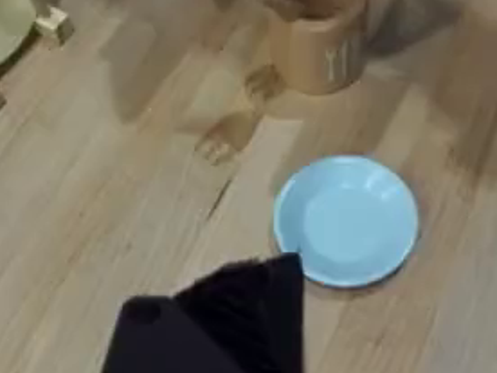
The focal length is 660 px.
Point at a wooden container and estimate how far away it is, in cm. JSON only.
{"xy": [316, 42], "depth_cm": 36.8}
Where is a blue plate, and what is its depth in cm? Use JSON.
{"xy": [343, 208], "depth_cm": 36.8}
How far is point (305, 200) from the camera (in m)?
0.369
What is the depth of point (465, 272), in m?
0.352
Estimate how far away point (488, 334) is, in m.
0.337
